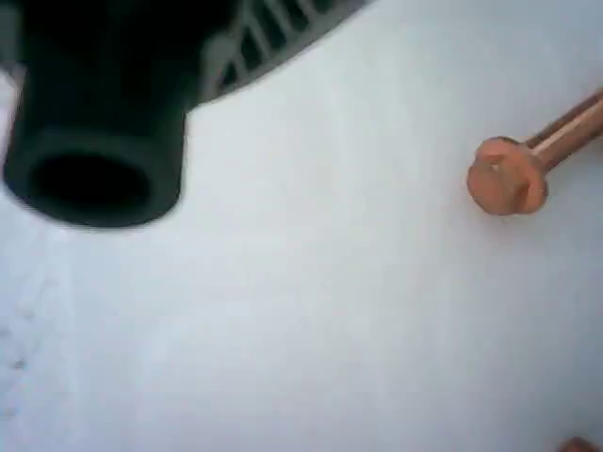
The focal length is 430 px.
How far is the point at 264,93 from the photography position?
0.684 ft

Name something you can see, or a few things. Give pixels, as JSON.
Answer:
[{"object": "matte black tubular sleeve", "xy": [94, 159]}]

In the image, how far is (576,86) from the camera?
20.0 centimetres

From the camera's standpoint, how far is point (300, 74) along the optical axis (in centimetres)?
20.5

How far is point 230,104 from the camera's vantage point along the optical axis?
0.210 m

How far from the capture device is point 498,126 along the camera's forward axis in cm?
20.8
